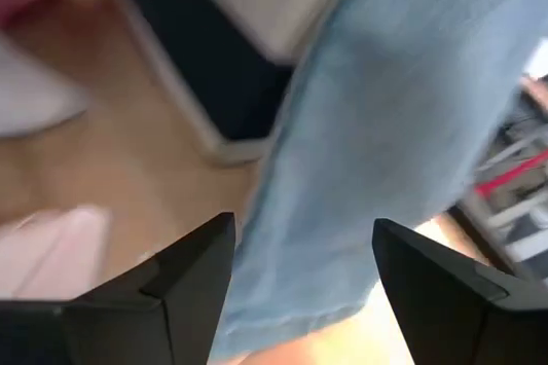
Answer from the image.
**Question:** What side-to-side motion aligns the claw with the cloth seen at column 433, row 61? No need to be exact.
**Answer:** 51 mm right.

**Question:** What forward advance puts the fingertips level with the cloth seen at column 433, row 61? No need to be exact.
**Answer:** Approx. 38 mm.

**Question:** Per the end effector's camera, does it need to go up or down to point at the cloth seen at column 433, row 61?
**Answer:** Up.

